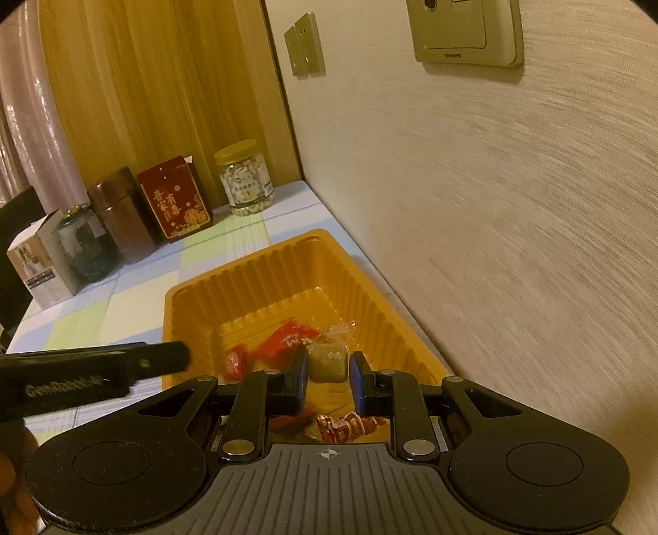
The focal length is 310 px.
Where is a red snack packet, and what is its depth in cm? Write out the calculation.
Pixel: (291, 335)
Edges: (266, 363), (304, 325)
Size in pixels = sqrt((304 - 266)^2 + (363 - 325)^2) = 54 px
Physical size ≈ 5.5 cm
Depth = focal length * physical size / size in pixels = 310 * 5.5 / 54 = 31.6 cm
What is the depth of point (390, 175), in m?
0.271
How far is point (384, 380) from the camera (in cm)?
9.6
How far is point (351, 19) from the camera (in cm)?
20.1
